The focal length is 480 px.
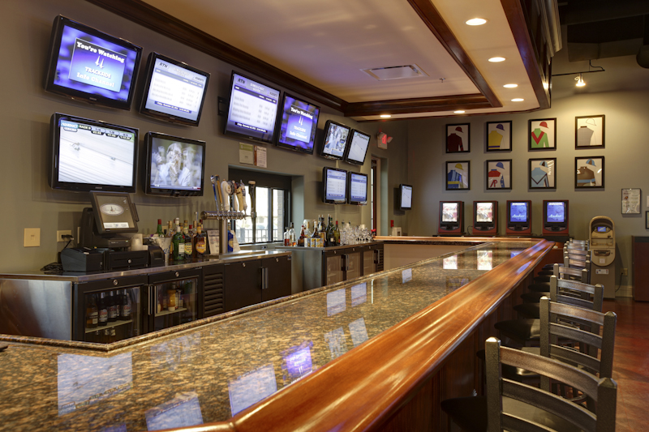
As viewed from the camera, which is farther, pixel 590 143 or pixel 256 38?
pixel 590 143

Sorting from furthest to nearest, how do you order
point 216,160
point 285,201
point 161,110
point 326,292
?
point 285,201 > point 216,160 > point 161,110 > point 326,292

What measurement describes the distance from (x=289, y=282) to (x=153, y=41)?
7.85ft

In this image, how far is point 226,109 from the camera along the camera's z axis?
4.46 m

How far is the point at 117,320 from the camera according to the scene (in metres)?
2.84

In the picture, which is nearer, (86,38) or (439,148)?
(86,38)

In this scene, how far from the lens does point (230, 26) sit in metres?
4.00

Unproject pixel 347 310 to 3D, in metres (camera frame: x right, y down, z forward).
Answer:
(0.08, 0.32, 1.61)

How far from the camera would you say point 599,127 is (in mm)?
8234

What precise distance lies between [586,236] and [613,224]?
19.3 inches

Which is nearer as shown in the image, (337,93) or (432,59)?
(432,59)

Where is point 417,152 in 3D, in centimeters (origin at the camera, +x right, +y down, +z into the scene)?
(189, -128, 970)

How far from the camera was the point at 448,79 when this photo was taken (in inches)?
217

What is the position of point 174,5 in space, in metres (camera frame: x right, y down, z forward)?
(-1.13, -1.59, 3.60)

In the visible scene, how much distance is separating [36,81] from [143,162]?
35.9 inches

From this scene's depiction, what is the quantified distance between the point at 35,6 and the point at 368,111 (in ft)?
14.7

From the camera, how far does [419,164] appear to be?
9703mm

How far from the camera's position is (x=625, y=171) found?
8.12 metres

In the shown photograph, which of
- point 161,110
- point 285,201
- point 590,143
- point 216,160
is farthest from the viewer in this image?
point 590,143

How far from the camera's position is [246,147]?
4859 millimetres

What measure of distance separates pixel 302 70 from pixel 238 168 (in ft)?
4.32

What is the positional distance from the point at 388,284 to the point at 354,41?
2849mm

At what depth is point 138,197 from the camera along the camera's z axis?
3643mm
